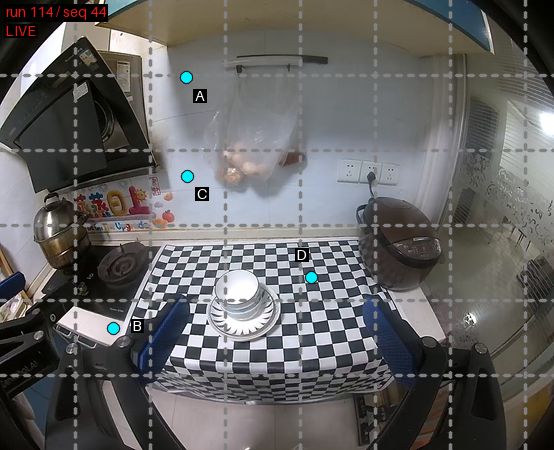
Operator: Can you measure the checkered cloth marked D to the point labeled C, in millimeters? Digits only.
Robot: 528
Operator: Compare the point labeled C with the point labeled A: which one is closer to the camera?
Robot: point labeled A
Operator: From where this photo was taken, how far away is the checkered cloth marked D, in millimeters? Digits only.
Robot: 634
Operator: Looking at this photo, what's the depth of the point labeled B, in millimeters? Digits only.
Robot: 427
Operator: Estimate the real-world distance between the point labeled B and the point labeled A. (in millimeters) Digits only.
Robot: 765
